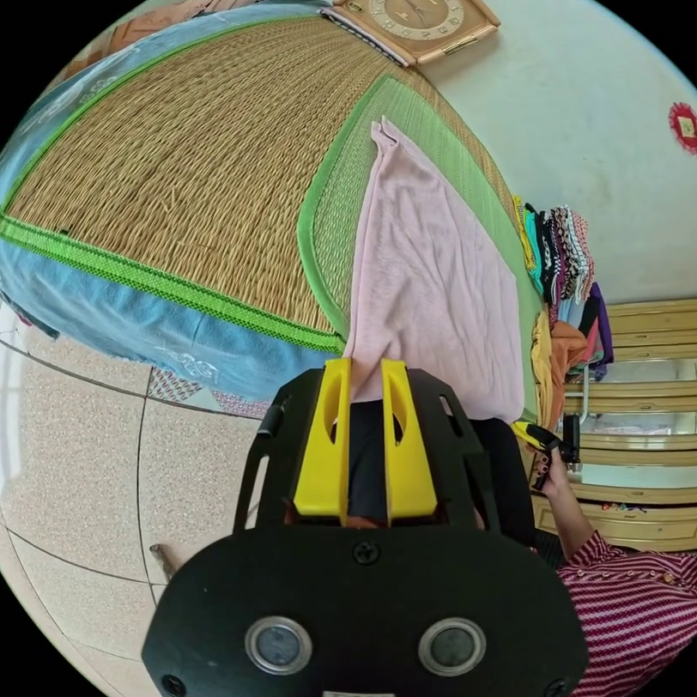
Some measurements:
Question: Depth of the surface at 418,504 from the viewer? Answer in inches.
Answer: 2.3 inches from the camera.

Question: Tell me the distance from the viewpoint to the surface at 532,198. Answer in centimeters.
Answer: That's 82.7 centimeters.

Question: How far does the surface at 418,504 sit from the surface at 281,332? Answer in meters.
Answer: Just about 0.147 meters.

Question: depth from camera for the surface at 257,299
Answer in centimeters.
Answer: That's 16.6 centimeters.

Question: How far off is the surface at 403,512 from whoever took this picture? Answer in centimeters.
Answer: The surface at 403,512 sits about 5.6 centimeters away.

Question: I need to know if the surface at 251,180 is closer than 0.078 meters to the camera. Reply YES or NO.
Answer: NO

